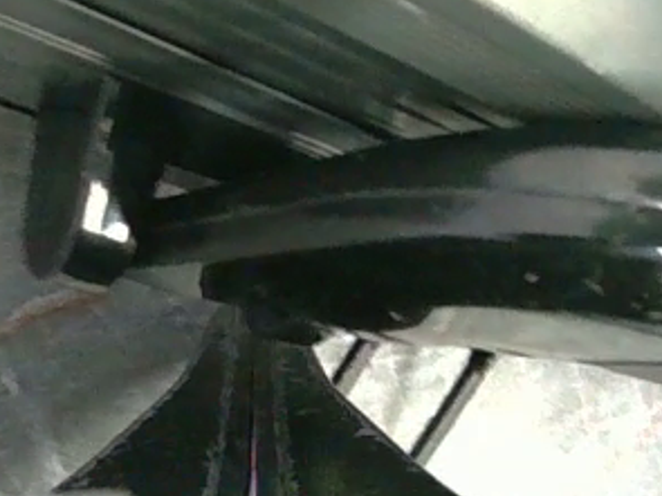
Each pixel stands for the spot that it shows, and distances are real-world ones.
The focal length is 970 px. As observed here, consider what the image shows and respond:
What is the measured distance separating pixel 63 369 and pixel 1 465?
0.01m

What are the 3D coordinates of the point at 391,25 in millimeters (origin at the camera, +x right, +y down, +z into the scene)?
(4, -14, 62)

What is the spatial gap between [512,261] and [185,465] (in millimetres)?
35

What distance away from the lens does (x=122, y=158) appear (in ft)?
0.28

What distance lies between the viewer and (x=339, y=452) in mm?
90

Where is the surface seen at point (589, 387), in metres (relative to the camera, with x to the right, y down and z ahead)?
(0.055, 0.030, 0.215)

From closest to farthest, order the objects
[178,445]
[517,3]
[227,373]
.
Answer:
[517,3] < [178,445] < [227,373]

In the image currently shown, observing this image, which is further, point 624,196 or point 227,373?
point 227,373

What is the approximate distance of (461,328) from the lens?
0.08 metres

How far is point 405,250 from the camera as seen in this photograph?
0.245 ft

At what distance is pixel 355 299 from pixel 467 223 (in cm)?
1.7

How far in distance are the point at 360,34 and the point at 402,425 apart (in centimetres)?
12.4

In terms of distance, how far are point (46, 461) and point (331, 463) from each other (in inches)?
2.45

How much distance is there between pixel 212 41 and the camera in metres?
0.07

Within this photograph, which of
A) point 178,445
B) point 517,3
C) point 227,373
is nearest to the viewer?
point 517,3

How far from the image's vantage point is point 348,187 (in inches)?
2.97

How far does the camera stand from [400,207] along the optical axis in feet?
0.24

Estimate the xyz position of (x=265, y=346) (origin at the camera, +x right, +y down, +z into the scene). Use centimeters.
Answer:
(-0.8, 1.2, 12.2)

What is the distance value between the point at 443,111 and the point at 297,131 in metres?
0.02

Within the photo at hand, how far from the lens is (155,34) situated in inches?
2.87

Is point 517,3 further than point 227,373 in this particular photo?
No

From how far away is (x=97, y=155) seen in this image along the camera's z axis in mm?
84

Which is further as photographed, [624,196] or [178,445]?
[178,445]
